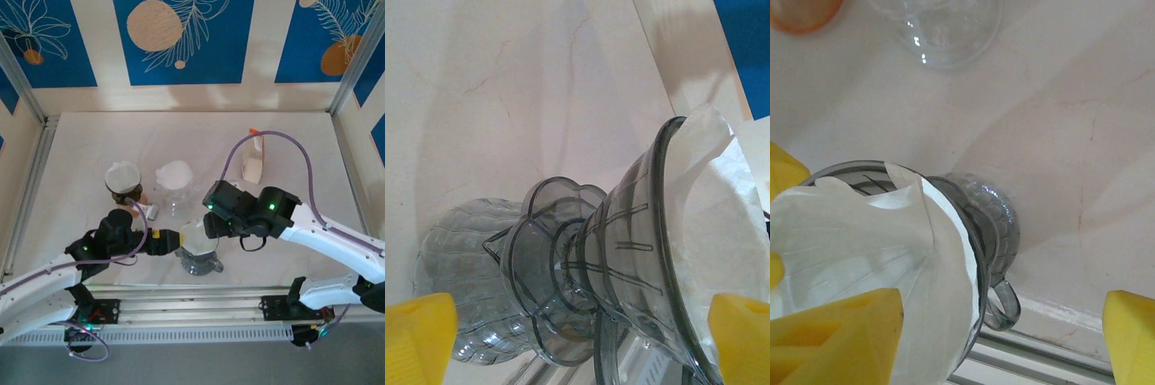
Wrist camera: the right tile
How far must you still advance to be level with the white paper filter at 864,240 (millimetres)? about 49 millimetres
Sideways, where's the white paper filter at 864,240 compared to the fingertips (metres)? left by 0.064 metres
